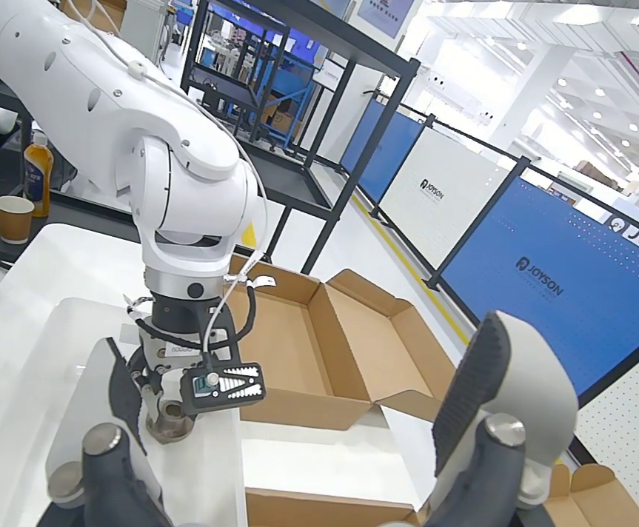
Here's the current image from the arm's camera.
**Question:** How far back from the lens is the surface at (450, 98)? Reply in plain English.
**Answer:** The surface at (450, 98) lies at roughly 5.01 m from the camera.

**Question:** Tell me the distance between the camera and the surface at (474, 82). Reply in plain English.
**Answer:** The distance from the camera to the surface at (474, 82) comes out to 5.16 m.

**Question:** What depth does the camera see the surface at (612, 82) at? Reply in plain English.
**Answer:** The surface at (612, 82) appears at a camera distance of 4.64 m.

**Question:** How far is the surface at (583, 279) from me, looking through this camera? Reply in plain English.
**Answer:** The surface at (583, 279) has a depth from the camera of 1.90 m.

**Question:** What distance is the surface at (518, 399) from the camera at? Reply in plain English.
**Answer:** The estimated depth of the surface at (518, 399) from the camera is 0.08 m.

